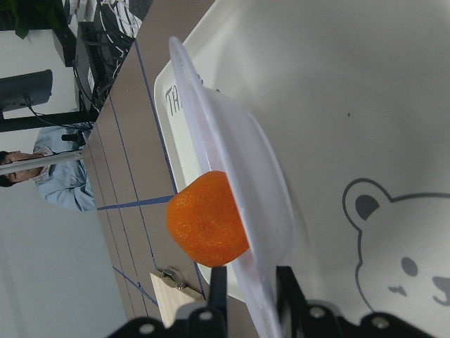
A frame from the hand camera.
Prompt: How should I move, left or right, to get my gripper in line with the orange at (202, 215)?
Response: Left, no doubt.

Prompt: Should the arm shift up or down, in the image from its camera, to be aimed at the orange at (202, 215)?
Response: Move the hand up.

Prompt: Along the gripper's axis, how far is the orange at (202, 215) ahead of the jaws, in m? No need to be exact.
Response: 0.02 m in the pointing direction.

